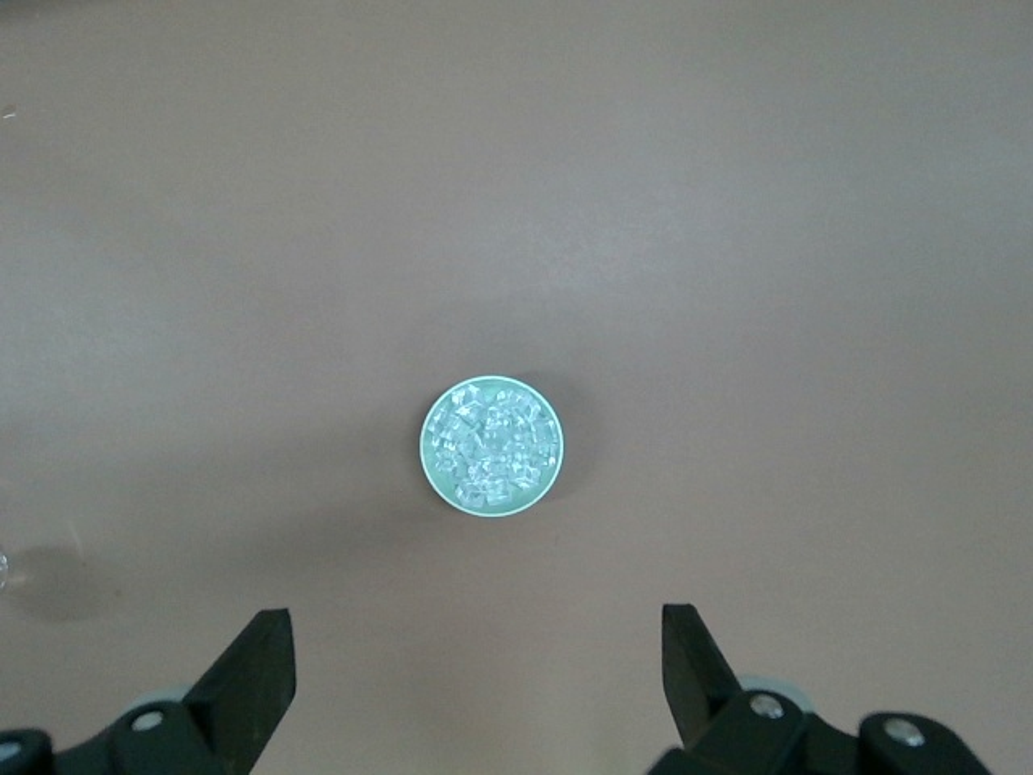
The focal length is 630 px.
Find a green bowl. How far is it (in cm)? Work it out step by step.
Position in the image: (443, 483)
Edge pixels: (492, 377), (492, 517)
Size in the image = 517 - 377 = 140 px
True size ~ 13.4 cm
Depth = focal length * true size / size in the image = 630 * 13.4 / 140 = 60.3 cm
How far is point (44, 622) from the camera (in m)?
0.65
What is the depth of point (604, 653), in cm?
66.6
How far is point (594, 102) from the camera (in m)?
0.60
